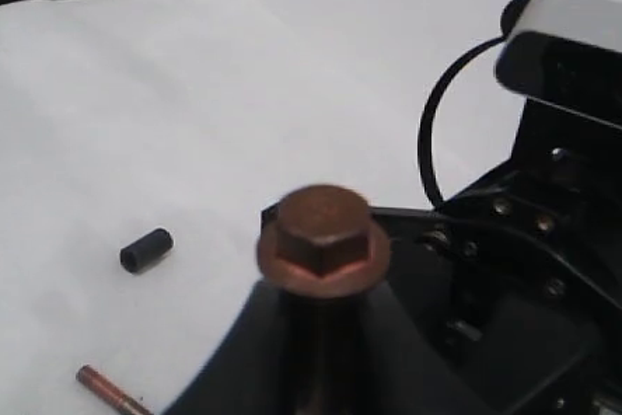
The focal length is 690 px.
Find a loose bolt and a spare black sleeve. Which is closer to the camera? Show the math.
Loose bolt: pixel (116, 393), depth ≈ 36.4 cm
Spare black sleeve: pixel (146, 248), depth ≈ 44.4 cm
Depths: 36.4 < 44.4
Answer: loose bolt
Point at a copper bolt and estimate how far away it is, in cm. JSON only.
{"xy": [324, 243], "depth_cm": 8.8}
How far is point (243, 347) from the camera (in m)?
0.091
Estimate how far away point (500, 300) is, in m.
0.183
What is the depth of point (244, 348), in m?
0.091
